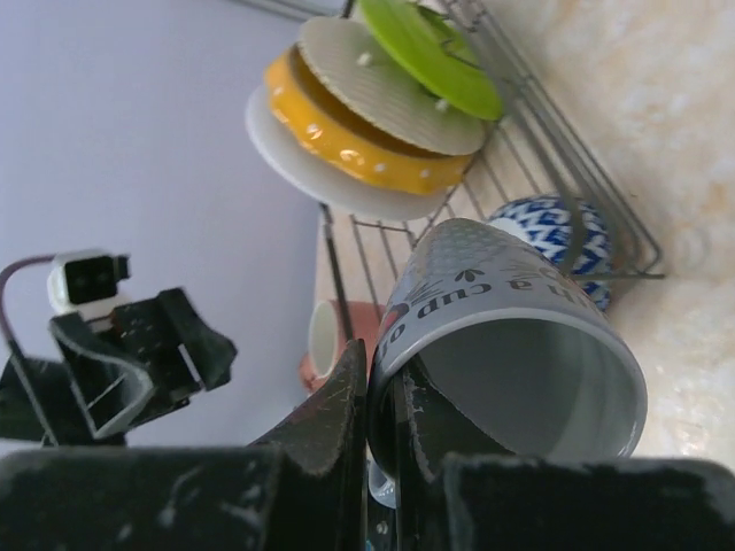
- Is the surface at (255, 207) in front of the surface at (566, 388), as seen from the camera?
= no
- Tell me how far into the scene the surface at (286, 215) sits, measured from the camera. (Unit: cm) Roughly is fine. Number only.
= 92
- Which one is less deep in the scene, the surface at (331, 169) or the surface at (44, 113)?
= surface at (331, 169)
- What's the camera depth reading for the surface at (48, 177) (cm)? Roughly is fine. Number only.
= 77
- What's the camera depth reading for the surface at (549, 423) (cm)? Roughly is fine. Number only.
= 15
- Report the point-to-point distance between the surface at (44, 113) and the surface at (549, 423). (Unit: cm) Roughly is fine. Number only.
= 87
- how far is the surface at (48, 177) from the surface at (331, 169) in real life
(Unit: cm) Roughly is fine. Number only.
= 59
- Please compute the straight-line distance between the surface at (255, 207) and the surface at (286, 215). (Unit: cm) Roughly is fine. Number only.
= 6
